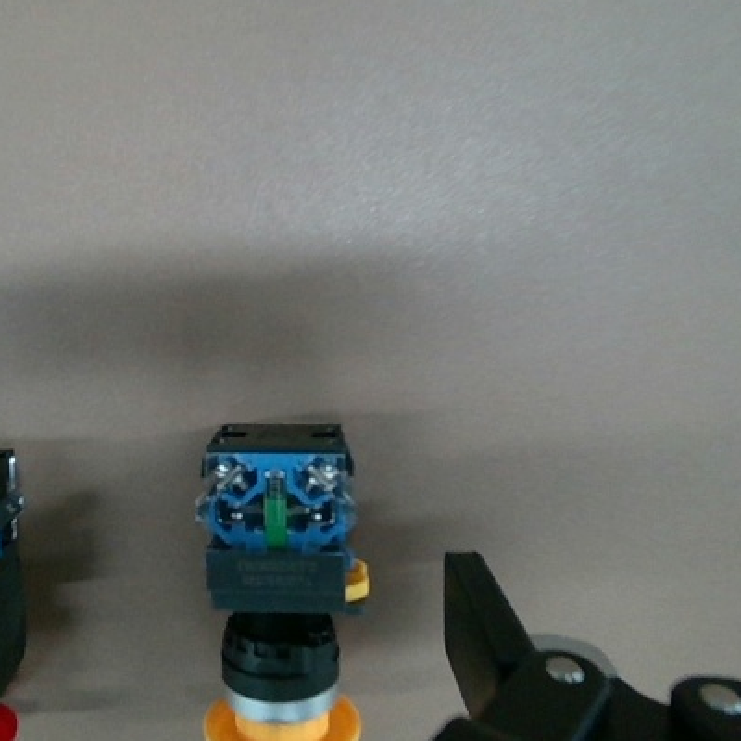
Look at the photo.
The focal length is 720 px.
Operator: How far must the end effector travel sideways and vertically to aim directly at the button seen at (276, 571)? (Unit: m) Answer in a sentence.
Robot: Adjust 0.010 m right and 0.005 m down.
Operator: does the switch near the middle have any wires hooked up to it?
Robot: no, there are no wires attached to it that can be seen.
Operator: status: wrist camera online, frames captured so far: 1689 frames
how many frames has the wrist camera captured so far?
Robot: it has captured 1689 frames so far.
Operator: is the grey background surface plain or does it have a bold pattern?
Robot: it's plain grey with no bold pattern, just some shadows and a soft shine.
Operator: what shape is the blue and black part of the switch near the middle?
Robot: boxy, roughly rectangular
